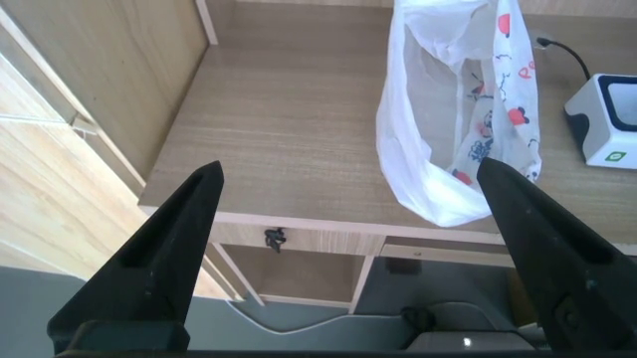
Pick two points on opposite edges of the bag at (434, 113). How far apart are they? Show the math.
Real size ≈ 19.2 cm
Edge pixels: (377, 113), (537, 113)
Size in pixels = 537 − 377 = 160 px
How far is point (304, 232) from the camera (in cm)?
44.0
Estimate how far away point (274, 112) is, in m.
0.478
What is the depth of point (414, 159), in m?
0.322
